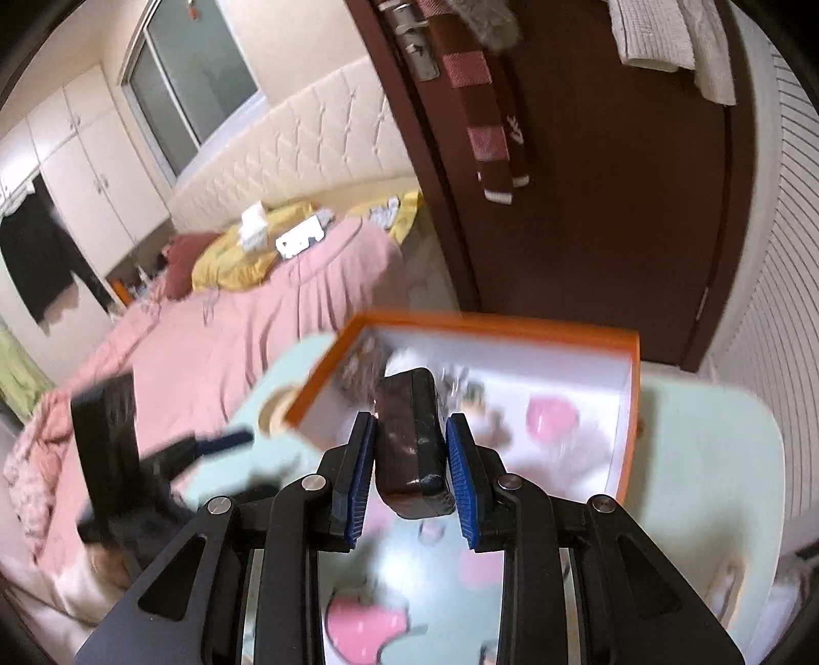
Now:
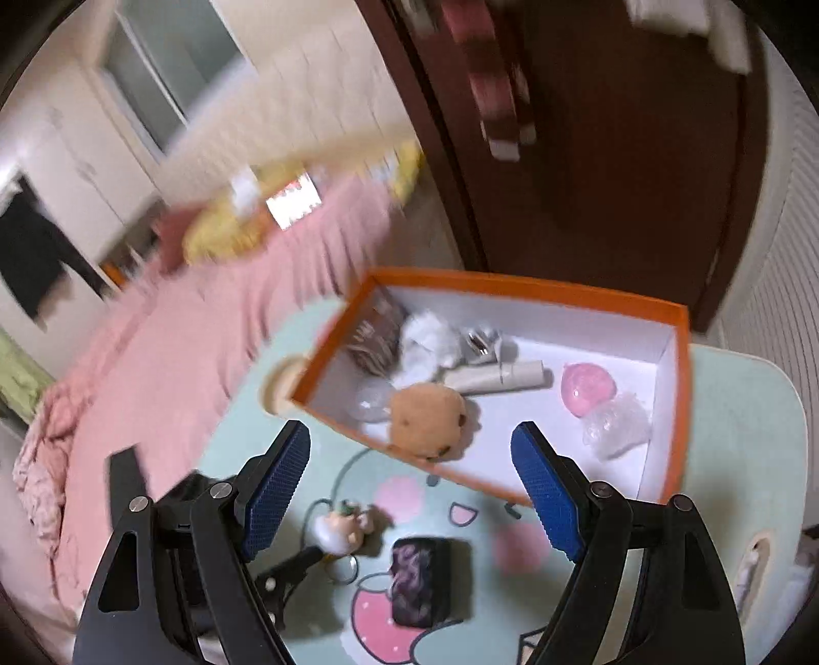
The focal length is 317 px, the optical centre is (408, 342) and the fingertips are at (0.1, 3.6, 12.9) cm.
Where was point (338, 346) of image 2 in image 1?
[328, 376]
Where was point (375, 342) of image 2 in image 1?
[361, 376]
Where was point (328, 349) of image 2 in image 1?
[321, 377]
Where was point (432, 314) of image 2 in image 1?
[413, 353]
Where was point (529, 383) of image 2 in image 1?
[495, 415]
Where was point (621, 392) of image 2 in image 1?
[584, 420]
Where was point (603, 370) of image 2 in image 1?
[567, 401]
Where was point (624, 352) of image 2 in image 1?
[588, 384]
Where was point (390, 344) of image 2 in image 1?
[374, 377]
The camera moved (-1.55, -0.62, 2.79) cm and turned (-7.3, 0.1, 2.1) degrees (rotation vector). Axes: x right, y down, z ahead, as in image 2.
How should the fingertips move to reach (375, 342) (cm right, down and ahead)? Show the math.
Match in image 1: (361, 376)
Lens distortion: too large to triangulate
Estimated depth ≈ 25.3 cm
Right of the camera = (x - centre x) × depth / focal length = (375 - 408) × 25.3 / 317 = -2.6 cm
Down from the camera = (y - centre y) × depth / focal length = (342 - 342) × 25.3 / 317 = 0.0 cm
Offset = (right, down, depth) - fingertips = (-2.6, 0.0, 25.3) - (0.1, 3.6, 12.9) = (-2.7, -3.6, 12.4) cm
Would closing now pinch that exact spot? no
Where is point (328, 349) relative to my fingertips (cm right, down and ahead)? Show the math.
Match in image 1: (321, 377)
Lens distortion: small
Corrected for the turn = (321, 377) rotated by (7.3, -0.1, -2.1) degrees = (322, 340)
Disparity in y = 340 - 349 = -9 px, too small to triangulate
Estimated depth ≈ 23.3 cm
Right of the camera = (x - centre x) × depth / focal length = (328 - 408) × 23.3 / 317 = -5.9 cm
Down from the camera = (y - centre y) × depth / focal length = (349 - 342) × 23.3 / 317 = 0.5 cm
Offset = (right, down, depth) - fingertips = (-5.9, 0.5, 23.3) - (0.1, 3.6, 12.9) = (-6.0, -3.1, 10.4) cm
Would closing now pinch that exact spot? no
